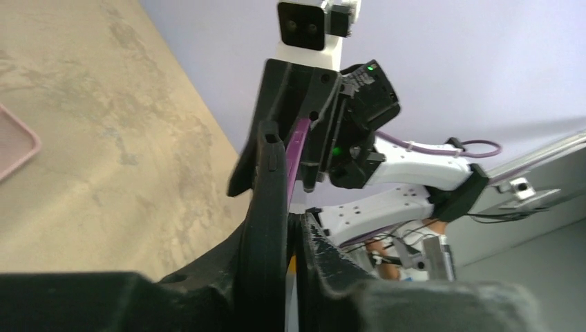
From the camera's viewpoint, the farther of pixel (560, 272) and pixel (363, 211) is pixel (560, 272).
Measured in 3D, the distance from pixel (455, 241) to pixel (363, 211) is 336 centimetres.
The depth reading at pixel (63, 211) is 27 centimetres.
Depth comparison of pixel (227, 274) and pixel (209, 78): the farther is pixel (209, 78).
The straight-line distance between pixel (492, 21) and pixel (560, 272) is 353 centimetres.
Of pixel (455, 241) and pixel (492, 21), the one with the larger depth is pixel (455, 241).
